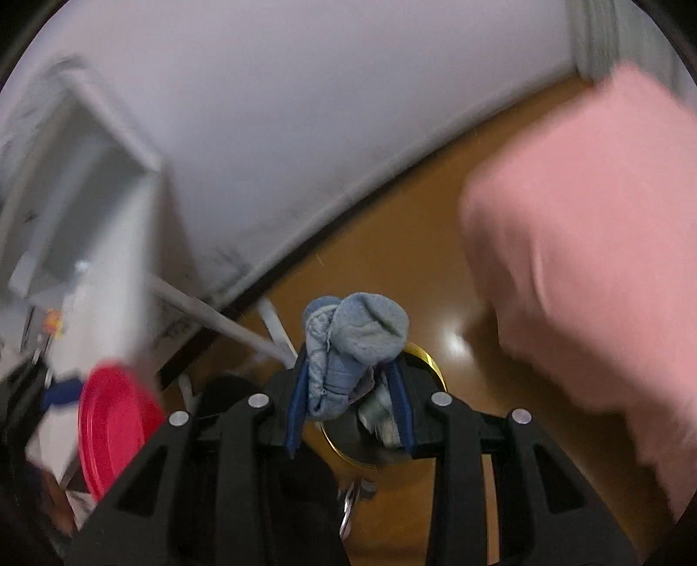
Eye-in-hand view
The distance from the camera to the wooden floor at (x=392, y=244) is 34.5 in.
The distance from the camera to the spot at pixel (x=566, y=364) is 12.2 in.
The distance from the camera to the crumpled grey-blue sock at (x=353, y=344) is 4.0 in.
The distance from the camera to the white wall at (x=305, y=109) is 24.8 in.
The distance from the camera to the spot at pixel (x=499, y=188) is 13.7 in.
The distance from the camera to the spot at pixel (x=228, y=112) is 20.5 in.
